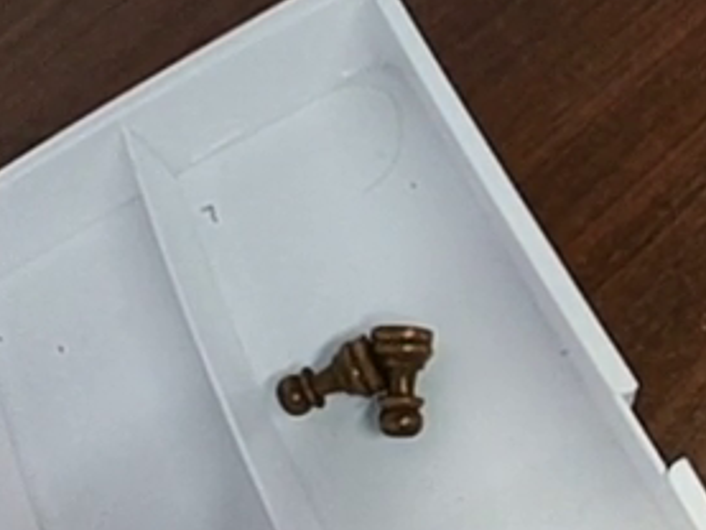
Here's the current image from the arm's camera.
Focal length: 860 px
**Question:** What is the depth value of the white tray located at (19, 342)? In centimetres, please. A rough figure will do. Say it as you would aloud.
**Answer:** Twenty-six centimetres

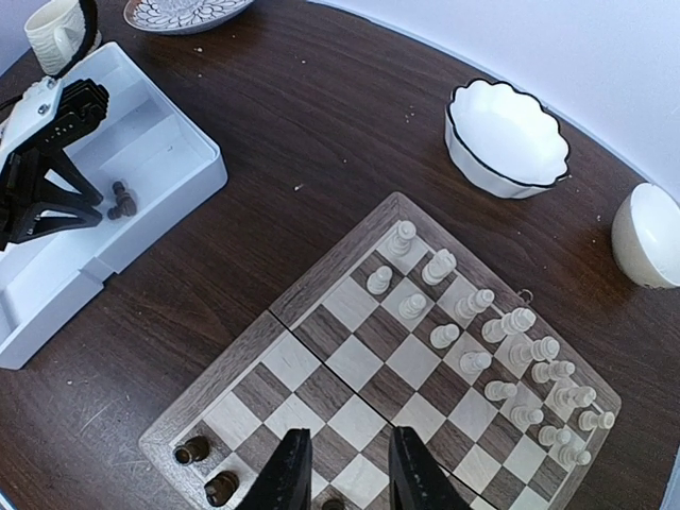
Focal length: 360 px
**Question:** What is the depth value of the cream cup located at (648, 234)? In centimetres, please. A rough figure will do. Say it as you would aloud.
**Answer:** Thirty-one centimetres

